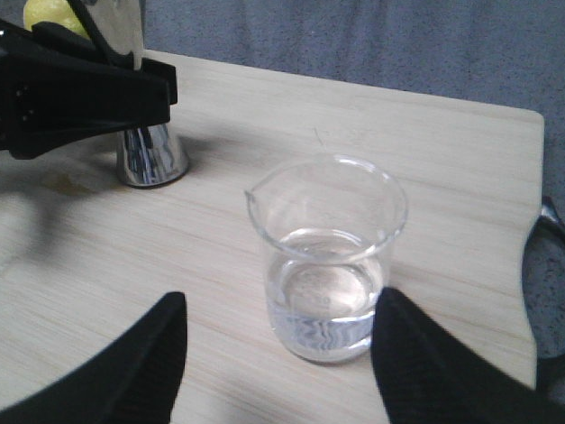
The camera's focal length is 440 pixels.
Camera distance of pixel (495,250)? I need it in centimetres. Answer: 19.4cm
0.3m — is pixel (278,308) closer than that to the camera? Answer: yes
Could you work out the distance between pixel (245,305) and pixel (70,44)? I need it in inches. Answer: 6.1in
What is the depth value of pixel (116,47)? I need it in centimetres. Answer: 20.4cm
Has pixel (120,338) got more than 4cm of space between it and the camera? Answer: yes
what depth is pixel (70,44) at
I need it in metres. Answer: 0.219m
